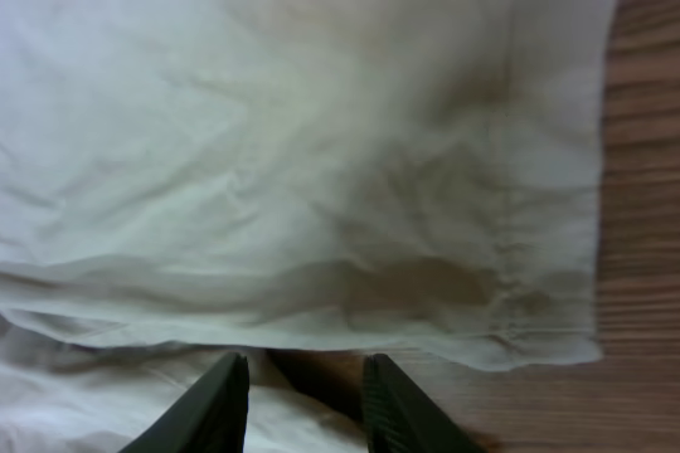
My fingers reach the beige cloth at 280,174 once I move 0.4 inches to the left, 0.9 inches up and 3.2 inches forward.
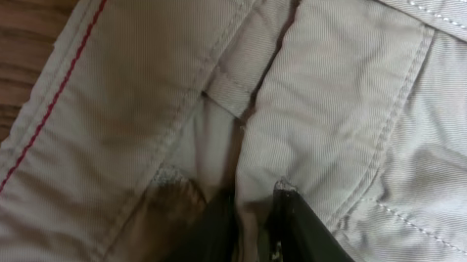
My fingers reach the beige cloth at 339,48 once I move 0.9 inches to the right, 1.7 inches up and 0.8 inches forward.
